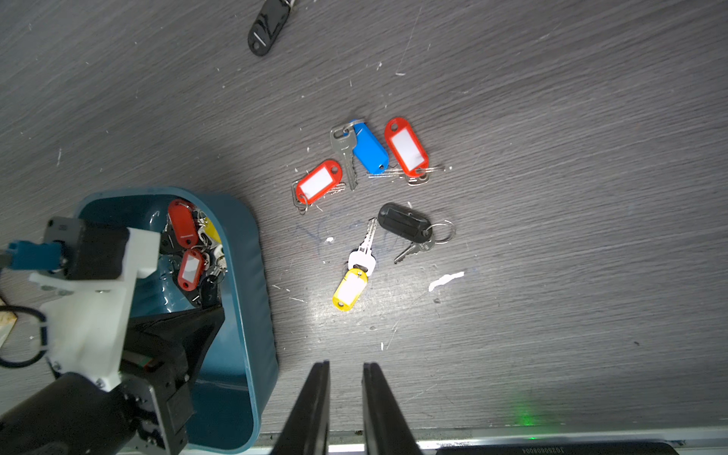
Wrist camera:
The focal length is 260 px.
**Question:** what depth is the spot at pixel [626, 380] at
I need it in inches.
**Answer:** 8.4

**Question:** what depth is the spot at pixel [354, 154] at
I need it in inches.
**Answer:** 8.8

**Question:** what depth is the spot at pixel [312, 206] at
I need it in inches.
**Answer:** 9.7

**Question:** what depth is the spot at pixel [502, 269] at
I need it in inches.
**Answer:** 8.6

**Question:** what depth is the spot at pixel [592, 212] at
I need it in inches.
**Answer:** 7.6

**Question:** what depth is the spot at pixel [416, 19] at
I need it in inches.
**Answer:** 7.6

